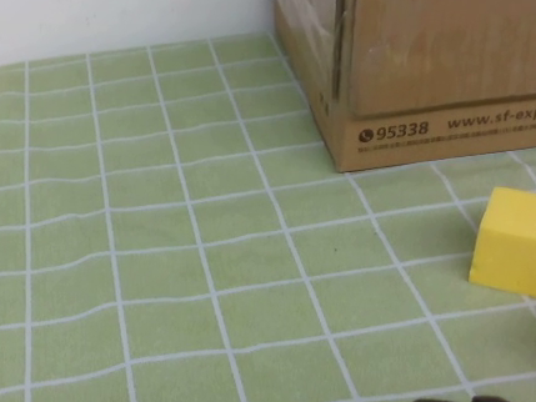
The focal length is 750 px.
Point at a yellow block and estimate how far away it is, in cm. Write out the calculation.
Pixel: (522, 227)
Opposite edges: (509, 290), (530, 193)
Size in the image = √((530 - 509)² + (290 - 193)²) = 99 px
Physical size ≈ 4.7 cm
Distance from the camera = focal length · physical size / size in the image = 750 · 4.7 / 99 = 35.6 cm
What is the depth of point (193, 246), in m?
0.409
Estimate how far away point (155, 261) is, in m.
0.402
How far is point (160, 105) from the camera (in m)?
0.526
